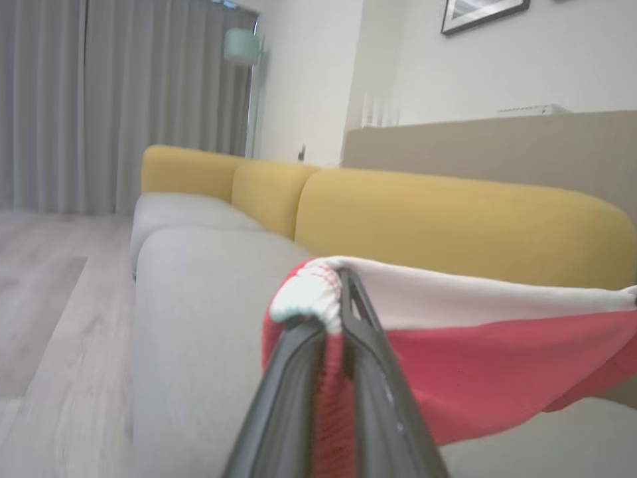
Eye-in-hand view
Q1. Work out how far the grey sofa seat at (204,312) is from the camera's viewpoint.
A1. 58.9 centimetres

Q2. Out of point (94,177) and point (632,206), which is closer in?
A2. Point (632,206)

Q3. Point (554,243) — depth?
A3. 56.3 centimetres

Q4. Estimate depth: point (547,58).
A4. 106.2 centimetres

Q5. which is deeper point (336,182) or point (255,68)
A5. Point (255,68)

Q6. Based on this photo, what's the distance between point (255,68) and the grey sofa seat at (204,312)?
A6. 330.6 centimetres

